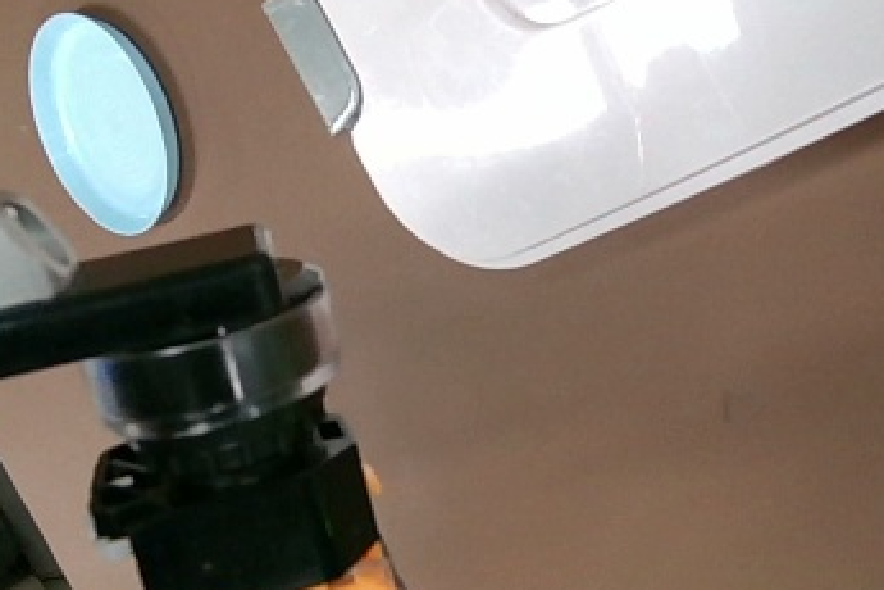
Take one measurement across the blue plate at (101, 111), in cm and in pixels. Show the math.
Real size ≈ 18.0 cm
Edge pixels: (69, 13), (142, 232)
Size in pixels = √((142 − 69)² + (232 − 13)²) = 231 px
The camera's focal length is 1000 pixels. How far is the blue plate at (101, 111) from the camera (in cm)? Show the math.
Depth = focal length × real size ÷ size in pixels = 1000 × 18.0 ÷ 231 = 77.9 cm
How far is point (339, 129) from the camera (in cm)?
41.9
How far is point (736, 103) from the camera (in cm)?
31.8
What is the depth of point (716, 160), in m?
0.330
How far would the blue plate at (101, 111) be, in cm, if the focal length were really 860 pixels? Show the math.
Depth = focal length × real size ÷ size in pixels = 860 × 18.0 ÷ 231 = 67.0 cm
